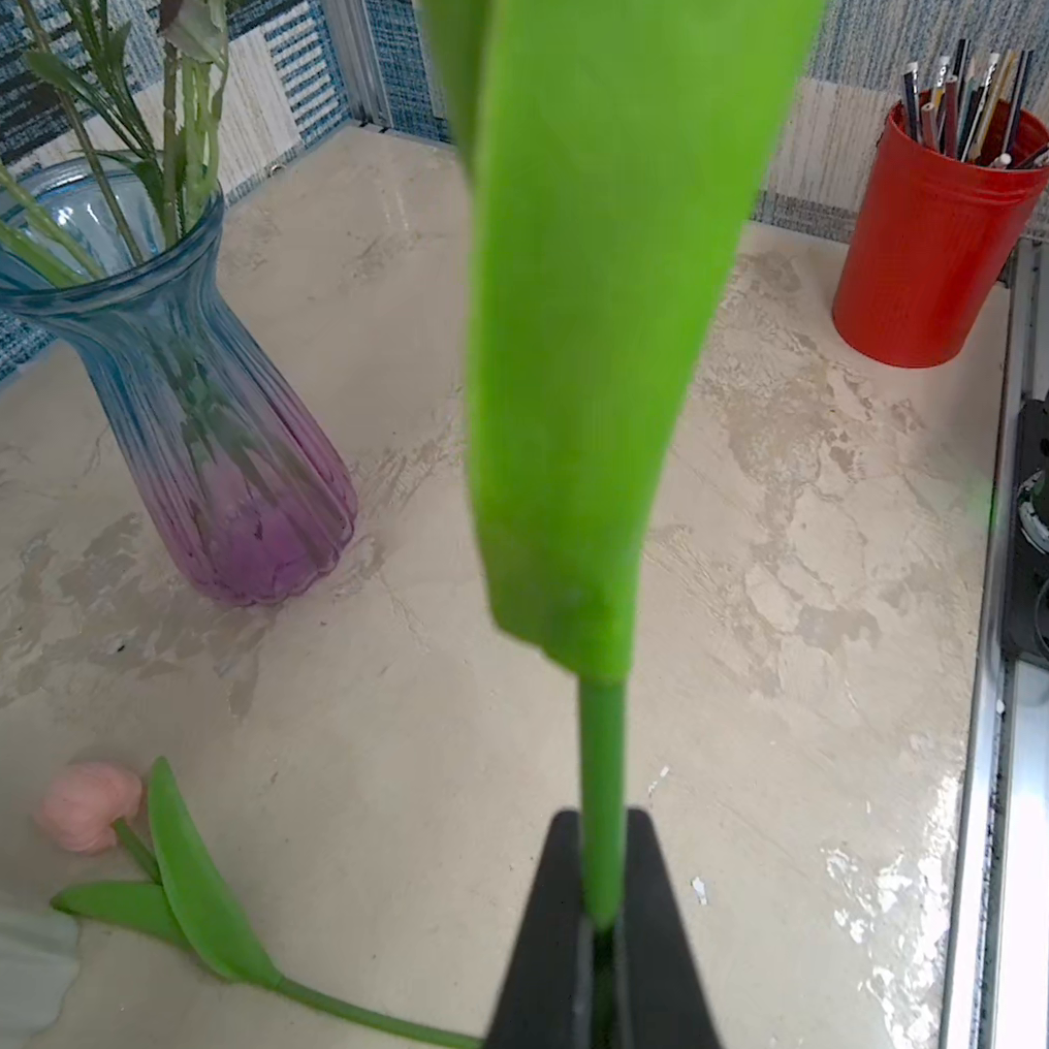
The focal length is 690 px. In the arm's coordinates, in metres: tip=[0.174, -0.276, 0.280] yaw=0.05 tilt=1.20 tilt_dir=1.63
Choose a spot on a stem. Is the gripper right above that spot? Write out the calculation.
Stem: pixel (600, 696)
Where the gripper would land: (614, 848)
Gap right in the image ≈ -0.001 m
Gap up in the image ≈ 0.007 m
Image right, in the arm's axes = (cos(yaw), sin(yaw)) = (cos(0.05), sin(0.05)) = (0.999, 0.050)
Image up, in the arm's axes = (-sin(yaw), cos(yaw)) = (-0.050, 0.999)
Move = gap right * image right + gap up * image up = -0.001 * (0.999, 0.050) + 0.007 * (-0.050, 0.999) = (-0.001, 0.007) m
Goal = tip + move = (0.174, -0.276) + (-0.001, 0.007) = (0.173, -0.269) m
Distance to move = sqrt((-0.001)^2 + 0.007^2) = 0.007 m
Lined up (within 0.02 m)? 0.007 < 0.02, so yes
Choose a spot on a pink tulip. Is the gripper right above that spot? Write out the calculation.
Pink tulip: pixel (98, 791)
Where the gripper would land: (614, 848)
Gap right in the image ≈ -0.246 m
Gap up in the image ≈ 0.082 m
Image right, in the arm's axes = (cos(yaw), sin(yaw)) = (cos(0.05), sin(0.05)) = (0.999, 0.050)
Image up, in the arm's axes = (-sin(yaw), cos(yaw)) = (-0.050, 0.999)
Move = gap right * image right + gap up * image up = -0.246 * (0.999, 0.050) + 0.082 * (-0.050, 0.999) = (-0.250, 0.070) m
Goal = tip + move = (0.174, -0.276) + (-0.250, 0.070) = (-0.076, -0.206) m
Distance to move = sqrt((-0.250)^2 + 0.070^2) = 0.260 m
Lined up (within 0.02 m)? 0.260 >= 0.02, so no
